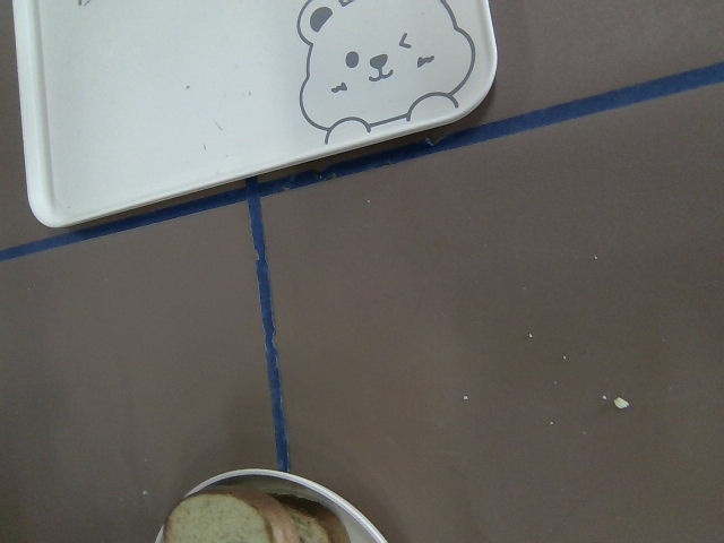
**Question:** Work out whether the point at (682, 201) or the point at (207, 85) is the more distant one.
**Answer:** The point at (207, 85)

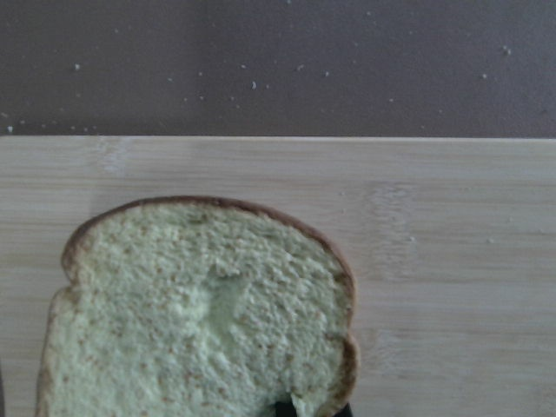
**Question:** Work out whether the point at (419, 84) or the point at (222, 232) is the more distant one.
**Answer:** The point at (419, 84)

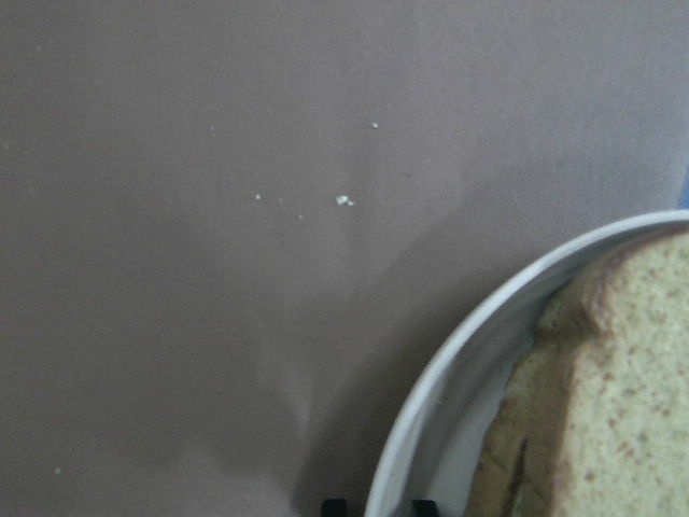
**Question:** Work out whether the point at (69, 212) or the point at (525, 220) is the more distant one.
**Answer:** The point at (525, 220)

